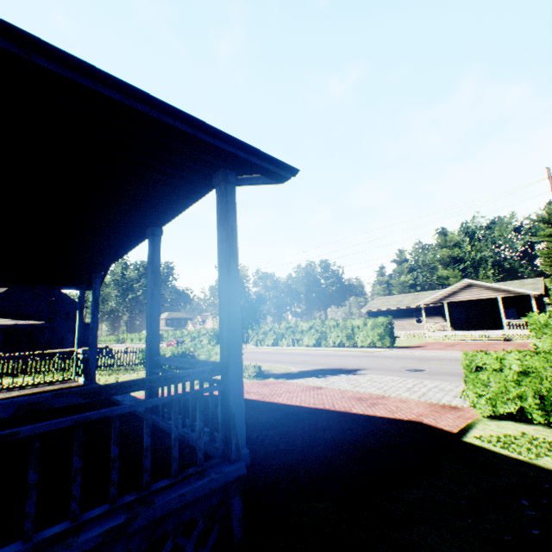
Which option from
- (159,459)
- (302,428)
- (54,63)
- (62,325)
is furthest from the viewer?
(62,325)

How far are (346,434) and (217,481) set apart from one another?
14.7ft

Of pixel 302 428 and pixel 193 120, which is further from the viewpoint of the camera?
pixel 302 428

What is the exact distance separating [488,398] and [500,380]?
0.61 m

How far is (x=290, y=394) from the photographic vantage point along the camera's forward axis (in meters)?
11.1

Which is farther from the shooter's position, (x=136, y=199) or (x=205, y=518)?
(x=136, y=199)

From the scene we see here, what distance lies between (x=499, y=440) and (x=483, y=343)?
84.8 feet

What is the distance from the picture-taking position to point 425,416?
7.84 meters

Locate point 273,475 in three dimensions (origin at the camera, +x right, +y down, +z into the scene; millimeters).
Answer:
(-34, 3114, 4305)

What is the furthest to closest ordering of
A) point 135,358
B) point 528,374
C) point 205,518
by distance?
point 135,358 → point 528,374 → point 205,518

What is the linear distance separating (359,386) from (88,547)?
1206 centimetres

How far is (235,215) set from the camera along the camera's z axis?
3.54m

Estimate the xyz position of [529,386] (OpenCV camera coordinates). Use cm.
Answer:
(653, 286, 712)

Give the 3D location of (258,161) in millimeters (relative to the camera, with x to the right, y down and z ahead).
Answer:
(-209, -1351, 3264)

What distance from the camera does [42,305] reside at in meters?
36.9

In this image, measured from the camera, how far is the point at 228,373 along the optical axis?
3.12 metres

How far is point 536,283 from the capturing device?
3228 cm

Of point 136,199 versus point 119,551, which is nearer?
point 119,551

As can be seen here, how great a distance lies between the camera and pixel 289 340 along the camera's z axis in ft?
119

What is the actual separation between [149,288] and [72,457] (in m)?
2.65

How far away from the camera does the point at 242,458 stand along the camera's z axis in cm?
300

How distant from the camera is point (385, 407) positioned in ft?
29.1

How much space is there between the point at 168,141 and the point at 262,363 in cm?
2143
